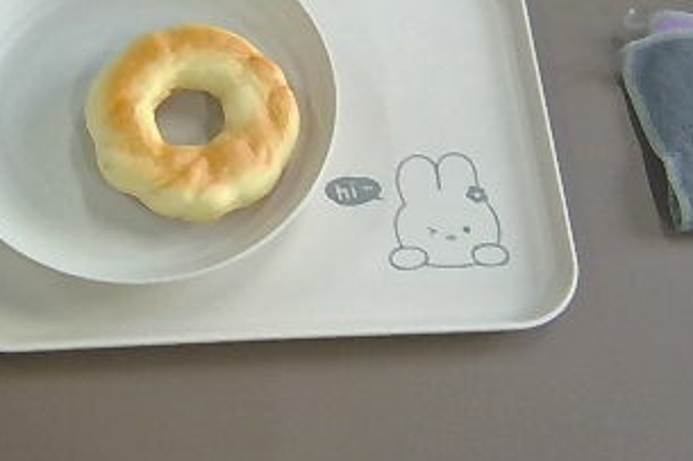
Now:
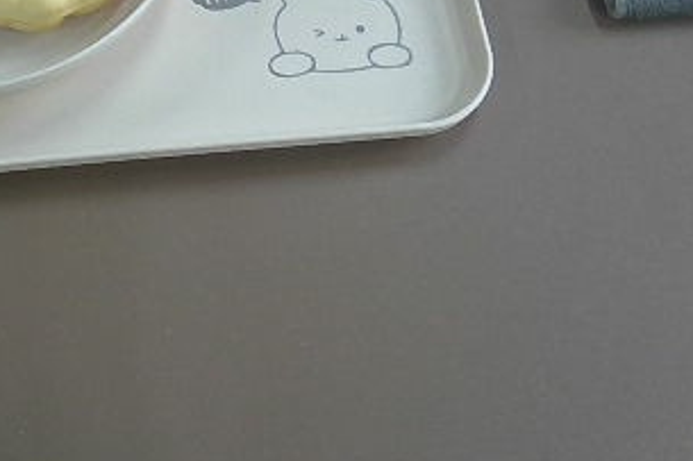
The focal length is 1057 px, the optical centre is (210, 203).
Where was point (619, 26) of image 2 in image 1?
[683, 237]
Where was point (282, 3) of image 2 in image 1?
[402, 202]
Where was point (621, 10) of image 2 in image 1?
[686, 225]
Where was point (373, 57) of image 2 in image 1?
[476, 256]
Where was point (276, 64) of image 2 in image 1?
[395, 258]
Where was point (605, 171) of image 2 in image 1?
[665, 370]
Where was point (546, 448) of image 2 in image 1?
out of view
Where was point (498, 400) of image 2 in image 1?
out of view
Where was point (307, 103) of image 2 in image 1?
[421, 295]
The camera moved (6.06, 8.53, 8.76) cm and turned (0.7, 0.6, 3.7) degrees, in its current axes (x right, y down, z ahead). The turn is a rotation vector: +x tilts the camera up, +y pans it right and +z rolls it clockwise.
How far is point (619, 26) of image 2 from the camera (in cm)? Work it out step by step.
In image 1: (683, 237)
Lens distortion: small
With the camera's turn undone = (683, 237) rotated by (-0.7, -0.6, -3.7) degrees = (672, 220)
Parallax in y = 220 - 26 = 194 px
Pixels from centre = 220 - 203 = 17 px
Depth = (focal length * move down - pixels from centre * move ahead) / parallax = (1057 * 8.53 - 17 * 8.76) / 194 = (9016.21 - 148.92) / 194 = 8867.29 / 194 = 45.7 cm
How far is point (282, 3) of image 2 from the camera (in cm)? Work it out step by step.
In image 1: (402, 202)
Lens distortion: small
With the camera's turn undone = (402, 202) rotated by (-0.7, -0.6, -3.7) degrees = (391, 203)
Parallax in y = 203 - 3 = 200 px
Pixels from centre = 203 - 203 = 0 px
Depth = (focal length * move down - pixels from centre * move ahead) / parallax = (1057 * 8.53 - 0 * 8.76) / 200 = (9016.21 - 0) / 200 = 9016.21 / 200 = 45.1 cm
